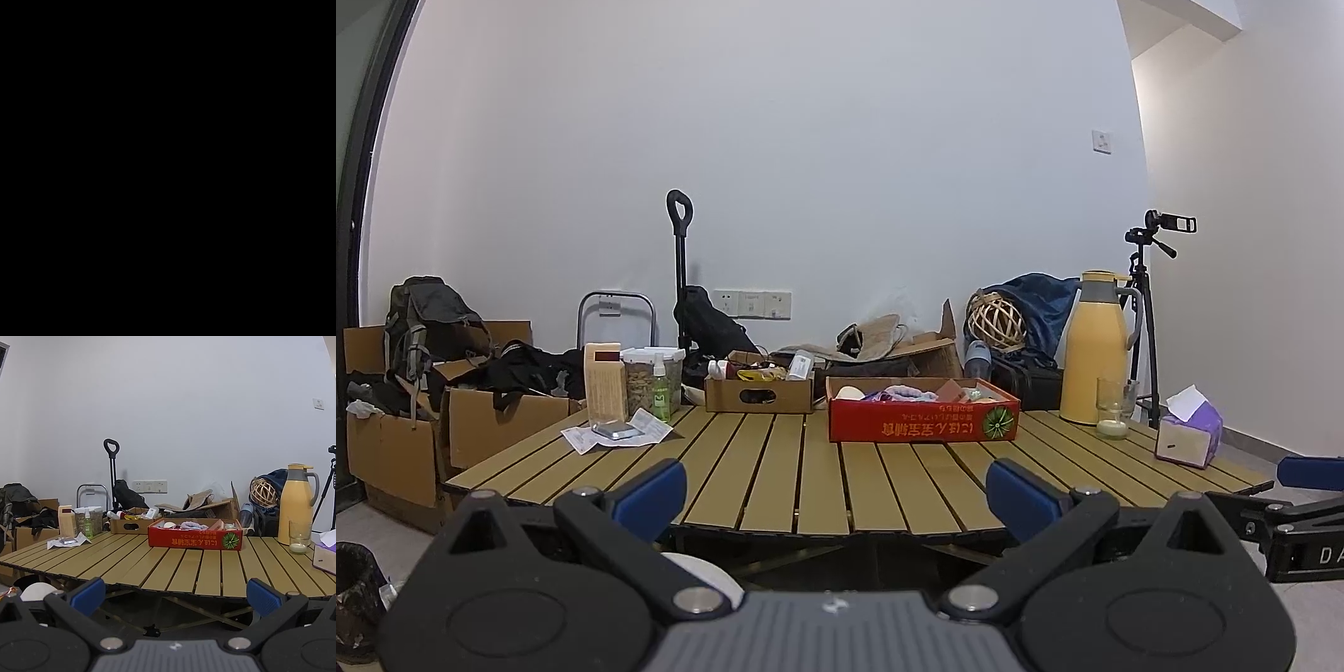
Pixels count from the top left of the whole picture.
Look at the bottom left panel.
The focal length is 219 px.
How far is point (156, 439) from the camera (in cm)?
146.8
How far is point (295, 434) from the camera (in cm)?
127.4
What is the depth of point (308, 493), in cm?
69.5
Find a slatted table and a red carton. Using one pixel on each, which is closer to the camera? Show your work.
Slatted table: pixel (205, 566), depth: about 59.1 cm
Red carton: pixel (195, 541), depth: about 73.6 cm
Depths: 59.1 < 73.6
Answer: slatted table
